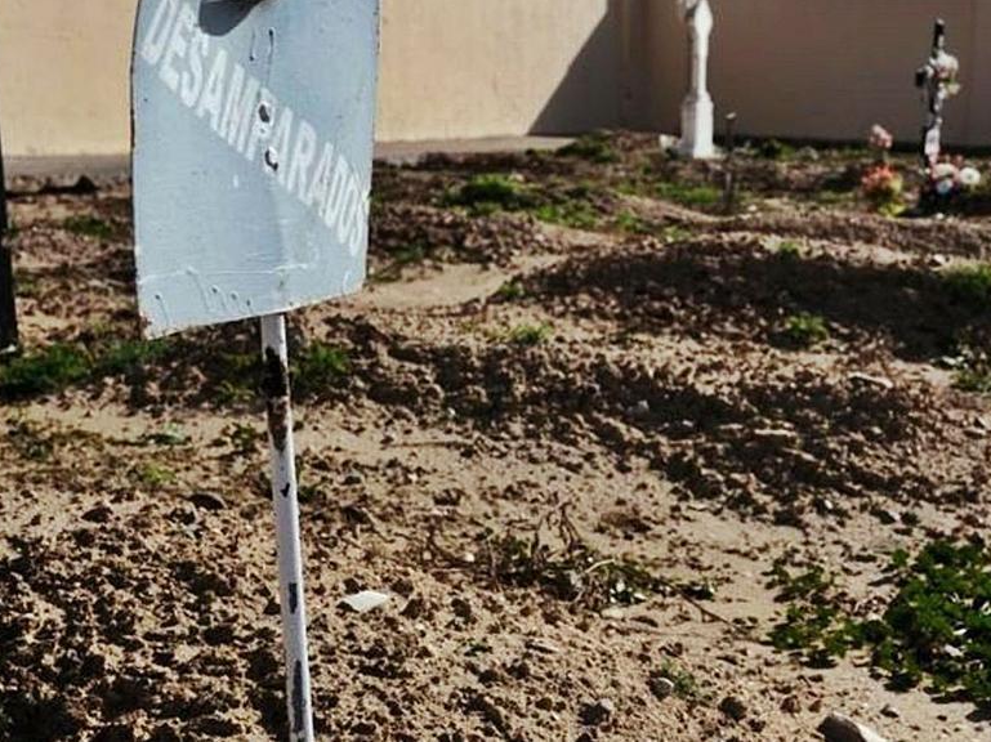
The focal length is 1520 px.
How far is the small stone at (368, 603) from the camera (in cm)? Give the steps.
Edge pixels: (345, 607), (389, 594)
Physical size ~ 9.4 cm
Size in pixels = sqrt((389 - 345)**2 + (607 - 594)**2) = 46 px
Depth = focal length * physical size / size in pixels = 1520 * 9.4 / 46 = 310.6 cm
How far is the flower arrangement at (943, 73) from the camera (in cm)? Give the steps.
Edge pixels: (944, 50), (944, 97)
Physical size ~ 37.6 cm
Size in pixels = 97 - 50 = 47 px
Depth = focal length * physical size / size in pixels = 1520 * 37.6 / 47 = 1216.0 cm
